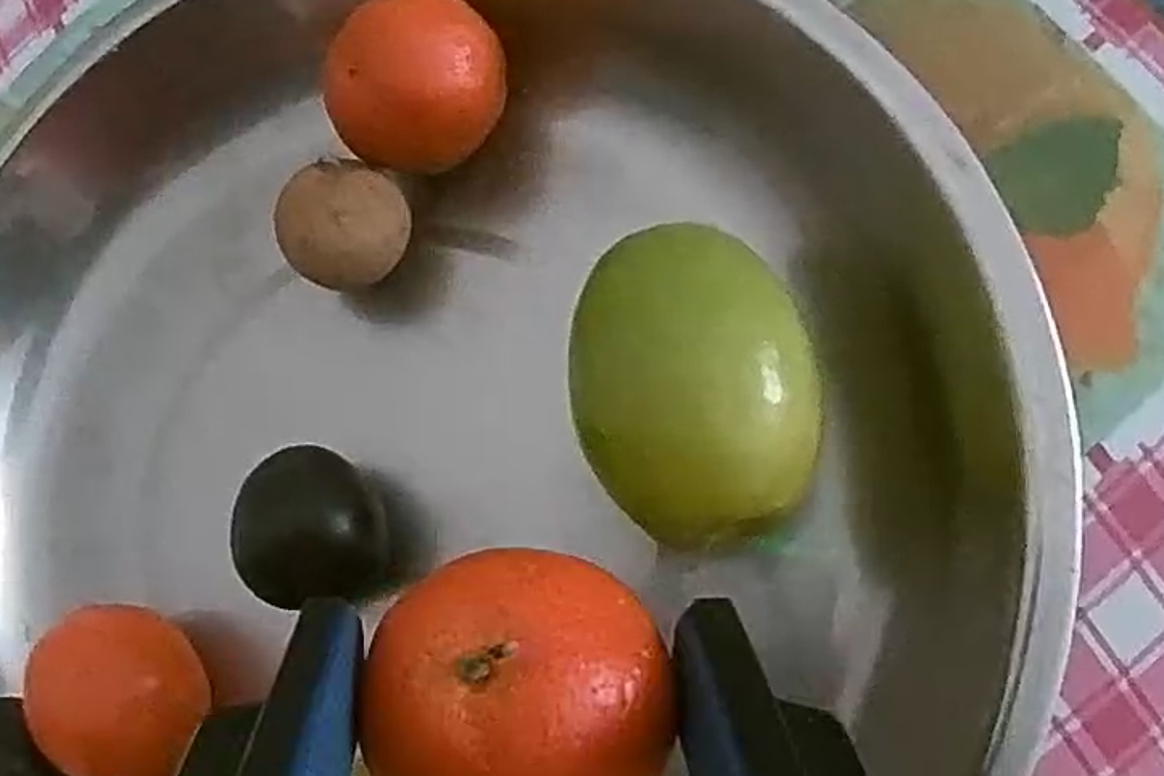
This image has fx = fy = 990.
Operator: If the brown kiwi were nudged toward the picture's centre line, which way would it travel, right or left?
Robot: right
Operator: Which half of the frame is the better place to drop a tool that must not touch the brown kiwi, left or right?
Robot: right
